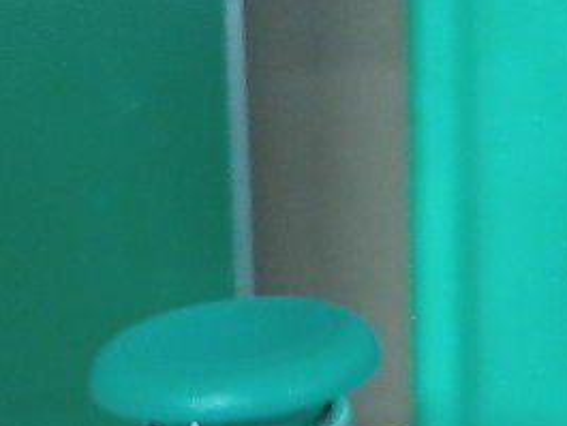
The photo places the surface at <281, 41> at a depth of 10 in.
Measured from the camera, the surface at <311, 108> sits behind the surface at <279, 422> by 5 in.
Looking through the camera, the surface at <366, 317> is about 10 in away.
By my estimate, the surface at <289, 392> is 5 in from the camera.
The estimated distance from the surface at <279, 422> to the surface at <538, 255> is 6 in.
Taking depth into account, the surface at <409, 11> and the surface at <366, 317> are 3 in apart.
